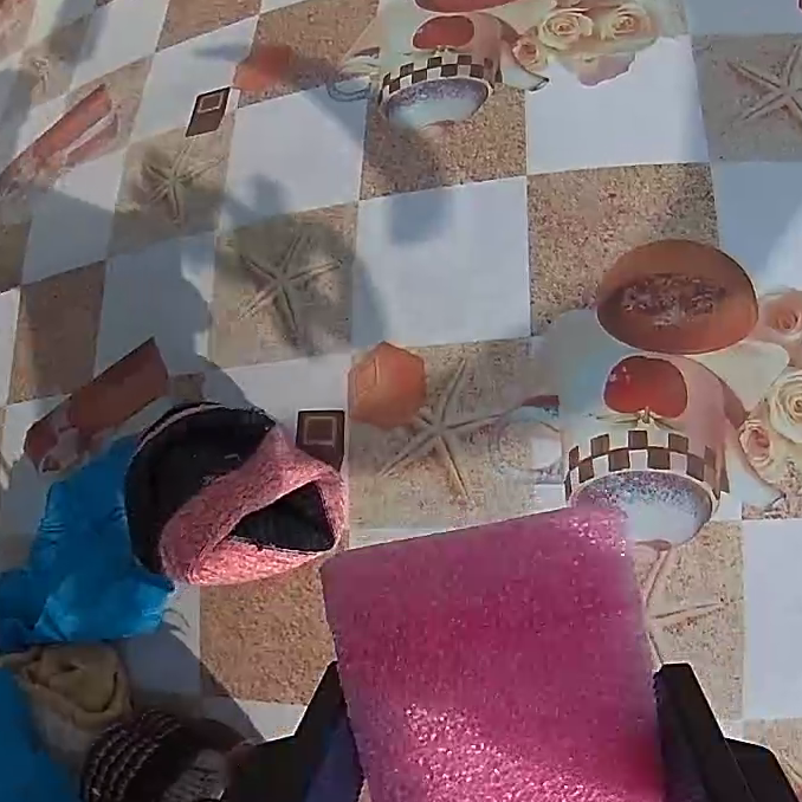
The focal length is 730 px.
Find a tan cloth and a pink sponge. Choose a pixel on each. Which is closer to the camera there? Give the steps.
Tan cloth: at (72, 686), depth ≈ 24.9 cm
Pink sponge: at (492, 654), depth ≈ 10.9 cm
Depths: 10.9 < 24.9
Closer to the camera: pink sponge
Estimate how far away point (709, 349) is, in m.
0.252
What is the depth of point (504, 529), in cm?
11.3
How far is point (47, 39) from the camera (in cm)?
35.2
